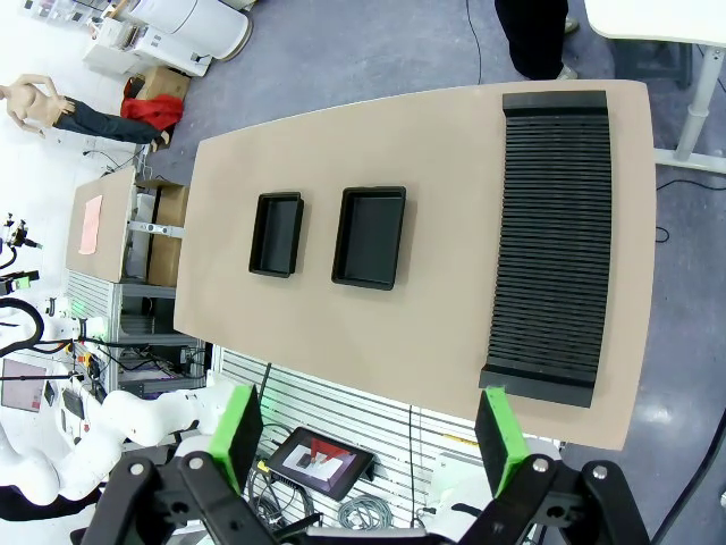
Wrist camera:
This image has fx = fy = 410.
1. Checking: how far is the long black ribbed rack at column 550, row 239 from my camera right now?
57.6 centimeters
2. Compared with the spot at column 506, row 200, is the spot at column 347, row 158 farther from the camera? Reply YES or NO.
YES
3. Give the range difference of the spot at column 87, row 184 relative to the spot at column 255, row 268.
127.5 centimeters
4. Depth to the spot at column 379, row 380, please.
75.4 centimeters
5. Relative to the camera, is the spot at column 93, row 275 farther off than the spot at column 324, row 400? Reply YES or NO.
YES
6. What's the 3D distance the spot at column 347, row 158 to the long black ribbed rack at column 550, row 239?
45.6 centimeters
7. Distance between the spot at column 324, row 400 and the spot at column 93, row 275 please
179.4 centimeters
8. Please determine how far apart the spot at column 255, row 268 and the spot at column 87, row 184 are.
212.1 centimeters
